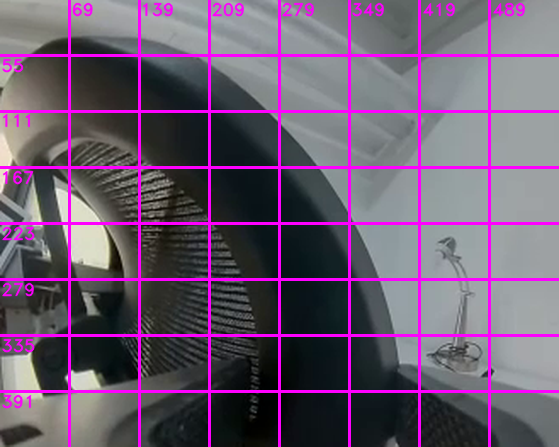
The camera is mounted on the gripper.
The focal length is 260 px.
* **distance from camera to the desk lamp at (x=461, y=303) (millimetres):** 668
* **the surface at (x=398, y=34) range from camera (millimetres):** 1684
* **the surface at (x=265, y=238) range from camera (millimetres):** 83
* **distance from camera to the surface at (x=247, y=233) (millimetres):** 87
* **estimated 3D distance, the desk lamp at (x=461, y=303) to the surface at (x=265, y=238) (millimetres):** 862
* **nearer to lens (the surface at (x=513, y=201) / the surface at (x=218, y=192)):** surface at (x=218, y=192)
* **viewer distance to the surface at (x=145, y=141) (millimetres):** 91
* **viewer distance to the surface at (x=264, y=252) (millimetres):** 84
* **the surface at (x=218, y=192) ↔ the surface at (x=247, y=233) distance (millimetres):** 17
